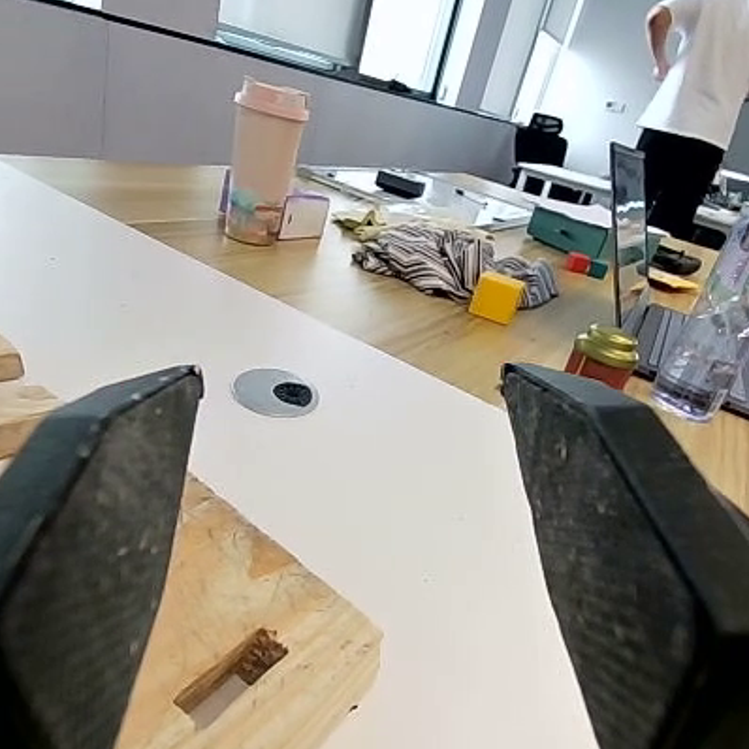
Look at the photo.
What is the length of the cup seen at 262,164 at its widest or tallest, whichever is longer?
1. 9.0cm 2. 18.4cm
2.

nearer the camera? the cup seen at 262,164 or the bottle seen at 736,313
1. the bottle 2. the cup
1.

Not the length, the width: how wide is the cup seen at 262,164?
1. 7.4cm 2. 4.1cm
1.

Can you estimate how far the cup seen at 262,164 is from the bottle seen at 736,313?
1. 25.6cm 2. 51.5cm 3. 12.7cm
2.

